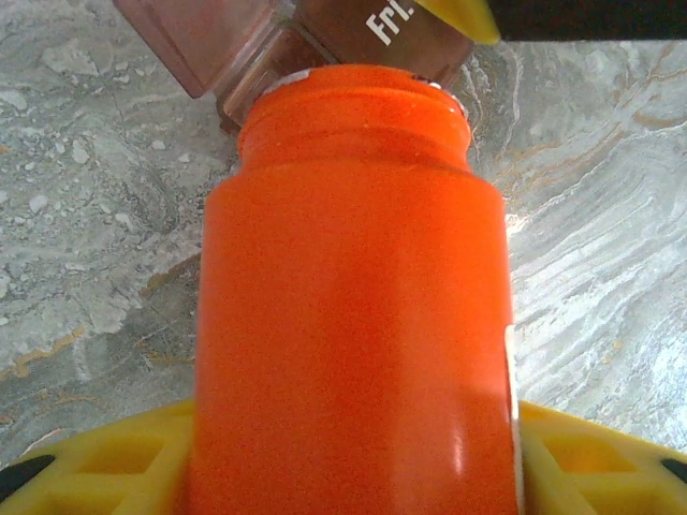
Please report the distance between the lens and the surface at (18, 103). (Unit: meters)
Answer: Approximately 0.097 m.
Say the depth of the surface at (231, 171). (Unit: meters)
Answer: Approximately 0.114 m.
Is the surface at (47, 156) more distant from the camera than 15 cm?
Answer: Nope.
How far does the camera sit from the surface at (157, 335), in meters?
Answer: Approximately 0.116 m.
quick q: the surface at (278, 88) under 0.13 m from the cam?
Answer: Yep.
